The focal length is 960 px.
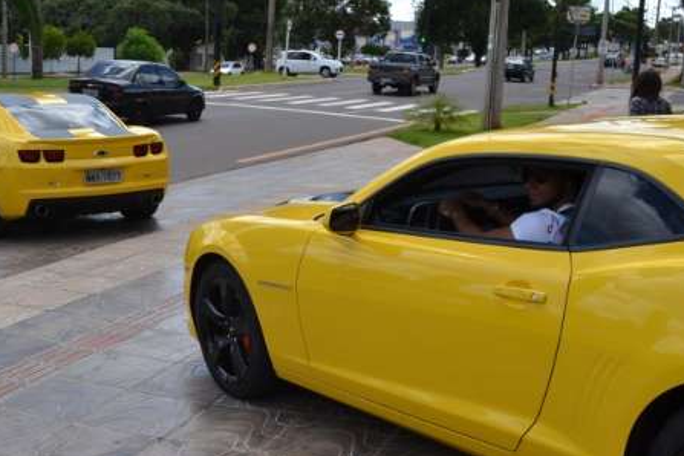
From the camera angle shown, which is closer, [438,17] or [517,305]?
[517,305]

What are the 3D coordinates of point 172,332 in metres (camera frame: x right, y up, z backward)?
(-1.09, -0.67, -6.12)

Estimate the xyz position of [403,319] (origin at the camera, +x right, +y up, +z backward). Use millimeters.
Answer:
(237, -354, -3758)

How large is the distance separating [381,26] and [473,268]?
76.6 metres

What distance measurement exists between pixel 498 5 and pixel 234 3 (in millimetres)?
63915

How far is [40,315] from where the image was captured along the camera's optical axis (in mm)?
6495

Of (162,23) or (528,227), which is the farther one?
(162,23)

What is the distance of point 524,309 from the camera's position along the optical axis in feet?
10.8

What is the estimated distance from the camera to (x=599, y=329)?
3.08m

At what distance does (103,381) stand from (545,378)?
2.80 meters

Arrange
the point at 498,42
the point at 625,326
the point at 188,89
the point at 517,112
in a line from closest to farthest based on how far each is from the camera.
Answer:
the point at 625,326 → the point at 498,42 → the point at 188,89 → the point at 517,112

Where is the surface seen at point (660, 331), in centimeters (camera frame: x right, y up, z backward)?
(95, -31, -293)

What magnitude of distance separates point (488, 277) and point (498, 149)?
578 millimetres

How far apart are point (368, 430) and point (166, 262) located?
4.06 meters

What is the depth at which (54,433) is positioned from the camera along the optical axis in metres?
4.50

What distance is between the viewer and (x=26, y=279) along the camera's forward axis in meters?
7.59

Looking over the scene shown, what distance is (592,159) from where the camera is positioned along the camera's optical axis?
11.2 ft

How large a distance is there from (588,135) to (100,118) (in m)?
7.17

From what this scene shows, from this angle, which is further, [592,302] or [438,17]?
[438,17]

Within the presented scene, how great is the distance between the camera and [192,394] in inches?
198

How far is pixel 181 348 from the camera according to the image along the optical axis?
581 centimetres

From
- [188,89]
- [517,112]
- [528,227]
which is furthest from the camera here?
[517,112]

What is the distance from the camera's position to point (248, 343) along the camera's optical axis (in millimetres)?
4772
